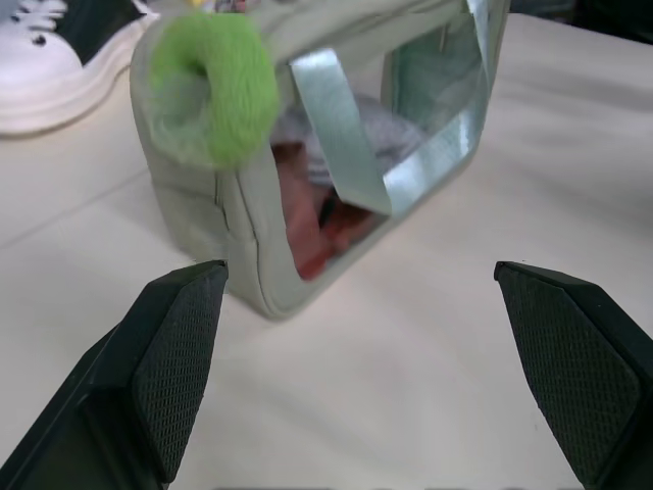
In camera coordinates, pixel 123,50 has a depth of 0.436 metres.
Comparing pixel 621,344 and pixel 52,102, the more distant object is pixel 52,102.
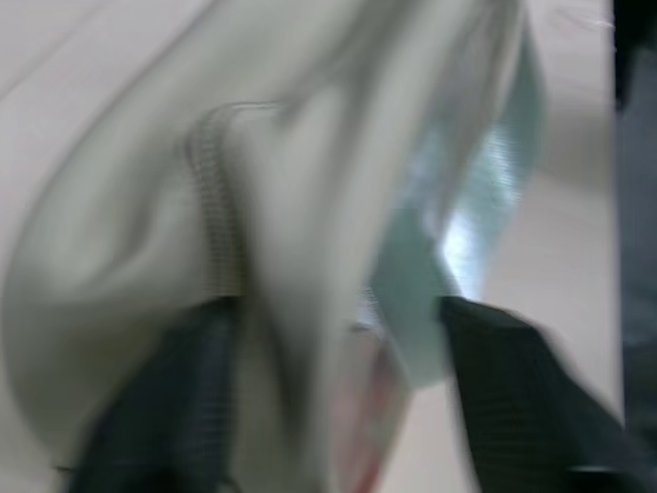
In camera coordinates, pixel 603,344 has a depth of 0.259 metres.
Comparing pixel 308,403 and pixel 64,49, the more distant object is pixel 64,49.
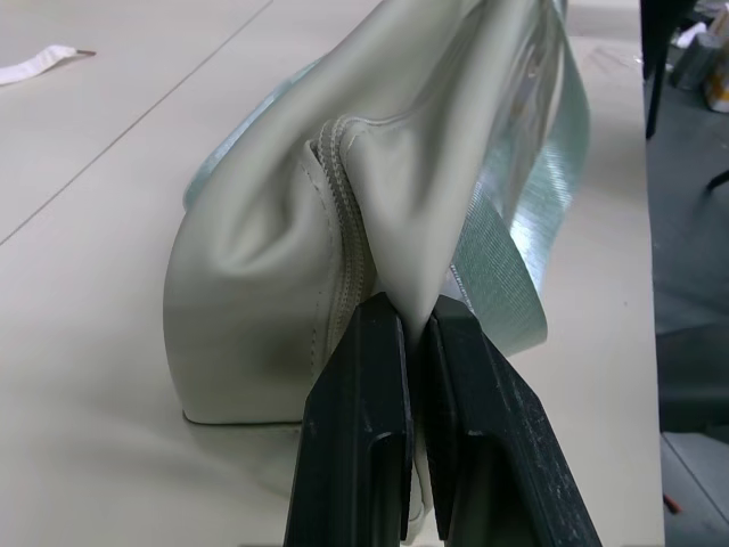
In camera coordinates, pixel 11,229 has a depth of 0.275 metres.
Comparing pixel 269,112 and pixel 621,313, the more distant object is pixel 621,313.
